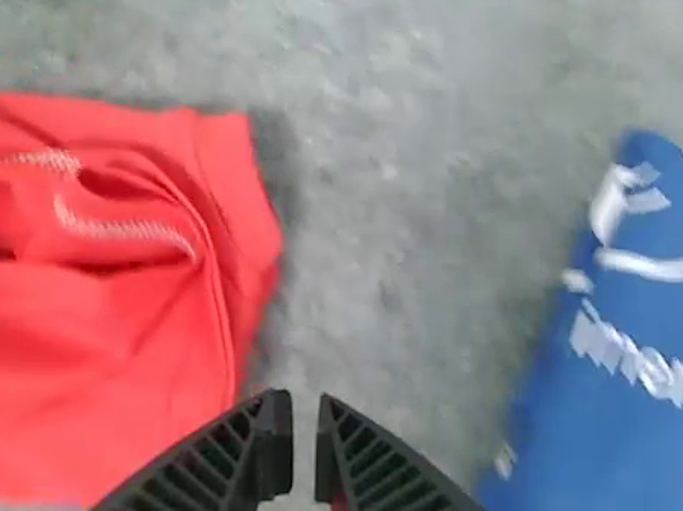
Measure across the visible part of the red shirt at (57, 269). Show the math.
Actual size ≈ 13.4 cm
Edges: (53, 502), (61, 98)
Size in pixels = sqrt((61 - 53)^2 + (502 - 98)^2) = 404 px
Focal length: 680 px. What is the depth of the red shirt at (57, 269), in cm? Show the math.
Depth = focal length * actual size / size in pixels = 680 * 13.4 / 404 = 22.6 cm
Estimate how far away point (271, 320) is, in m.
0.254
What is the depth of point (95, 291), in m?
0.215
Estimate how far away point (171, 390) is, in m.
0.225
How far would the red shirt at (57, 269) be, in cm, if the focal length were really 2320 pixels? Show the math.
Depth = focal length * actual size / size in pixels = 2320 * 13.4 / 404 = 77.0 cm
